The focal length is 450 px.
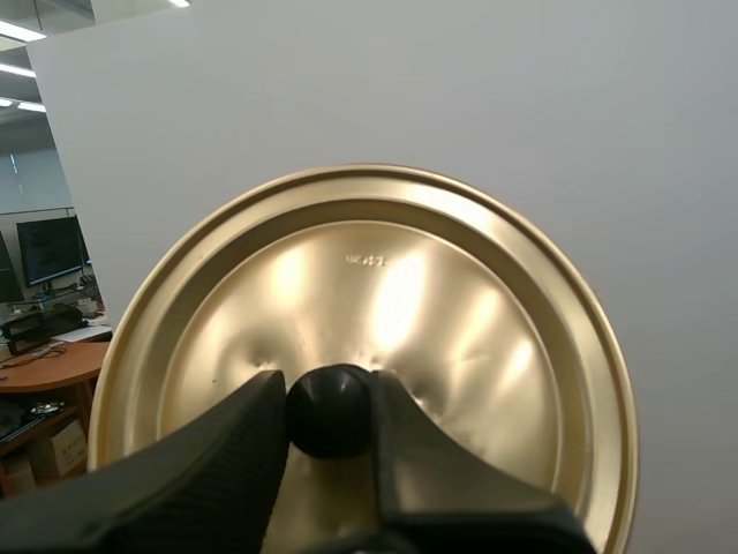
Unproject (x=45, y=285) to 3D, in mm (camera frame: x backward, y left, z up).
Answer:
(-2623, 1960, -57)

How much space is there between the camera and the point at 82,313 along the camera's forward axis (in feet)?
8.562

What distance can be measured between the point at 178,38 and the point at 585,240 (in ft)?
1.444

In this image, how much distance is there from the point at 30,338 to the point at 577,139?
2.569 m

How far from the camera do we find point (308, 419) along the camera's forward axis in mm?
122

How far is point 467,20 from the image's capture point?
391 mm

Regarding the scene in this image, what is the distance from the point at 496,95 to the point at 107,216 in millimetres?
438

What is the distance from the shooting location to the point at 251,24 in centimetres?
42.2

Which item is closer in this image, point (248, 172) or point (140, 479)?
point (140, 479)

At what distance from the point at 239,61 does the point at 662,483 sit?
59.5 cm

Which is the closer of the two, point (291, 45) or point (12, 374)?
point (291, 45)

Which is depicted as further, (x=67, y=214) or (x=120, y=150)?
(x=67, y=214)

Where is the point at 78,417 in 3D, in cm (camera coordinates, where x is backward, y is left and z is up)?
(-213.9, 143.7, -68.1)

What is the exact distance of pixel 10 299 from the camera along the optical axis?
7.336 ft

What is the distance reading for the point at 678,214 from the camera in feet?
1.296

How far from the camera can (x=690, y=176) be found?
0.387 meters

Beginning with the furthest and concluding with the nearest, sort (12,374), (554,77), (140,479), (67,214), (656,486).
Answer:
(67,214)
(12,374)
(656,486)
(554,77)
(140,479)

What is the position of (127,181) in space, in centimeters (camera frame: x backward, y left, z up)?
(-49.0, 27.5, 10.4)

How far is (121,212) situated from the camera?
1.647 ft

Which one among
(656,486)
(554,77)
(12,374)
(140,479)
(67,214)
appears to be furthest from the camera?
(67,214)

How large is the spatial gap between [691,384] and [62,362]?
2.224m

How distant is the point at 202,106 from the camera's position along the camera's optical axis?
17.80 inches

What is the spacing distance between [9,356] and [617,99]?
2.574 meters
